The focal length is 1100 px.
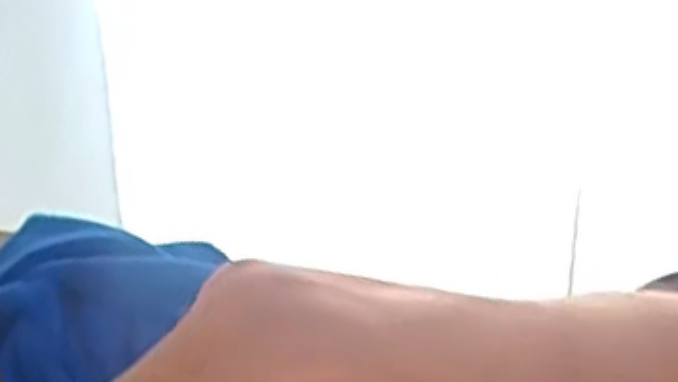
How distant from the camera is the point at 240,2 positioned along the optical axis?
1187mm

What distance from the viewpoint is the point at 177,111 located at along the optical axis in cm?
145.5

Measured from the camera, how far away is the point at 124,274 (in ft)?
1.84

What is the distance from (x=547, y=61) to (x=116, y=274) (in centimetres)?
59.4

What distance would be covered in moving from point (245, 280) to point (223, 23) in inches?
43.49

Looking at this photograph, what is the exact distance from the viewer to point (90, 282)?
0.56 m

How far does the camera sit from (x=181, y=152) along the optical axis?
4.918 feet

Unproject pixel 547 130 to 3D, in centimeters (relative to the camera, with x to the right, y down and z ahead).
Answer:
(22.4, -6.5, 120.4)

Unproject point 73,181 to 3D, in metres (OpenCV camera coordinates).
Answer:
(-0.283, -0.010, 1.151)

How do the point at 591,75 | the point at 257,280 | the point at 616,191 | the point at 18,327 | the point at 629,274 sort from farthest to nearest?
the point at 629,274 → the point at 616,191 → the point at 591,75 → the point at 18,327 → the point at 257,280

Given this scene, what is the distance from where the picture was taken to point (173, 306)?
1.845 feet

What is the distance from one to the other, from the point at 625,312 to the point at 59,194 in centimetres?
99.4

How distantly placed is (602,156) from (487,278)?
280mm

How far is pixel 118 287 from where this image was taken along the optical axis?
562 mm

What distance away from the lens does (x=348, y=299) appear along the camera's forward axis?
177 mm

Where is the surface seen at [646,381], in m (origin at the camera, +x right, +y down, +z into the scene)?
(0.060, 0.037, 0.218)

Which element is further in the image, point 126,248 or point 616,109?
point 616,109

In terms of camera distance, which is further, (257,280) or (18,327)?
(18,327)

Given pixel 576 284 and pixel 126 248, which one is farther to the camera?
pixel 576 284

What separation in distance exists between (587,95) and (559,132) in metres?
0.07

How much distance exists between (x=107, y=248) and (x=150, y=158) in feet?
3.36

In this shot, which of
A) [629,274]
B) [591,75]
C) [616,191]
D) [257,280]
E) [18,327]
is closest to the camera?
[257,280]

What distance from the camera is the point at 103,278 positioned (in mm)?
561
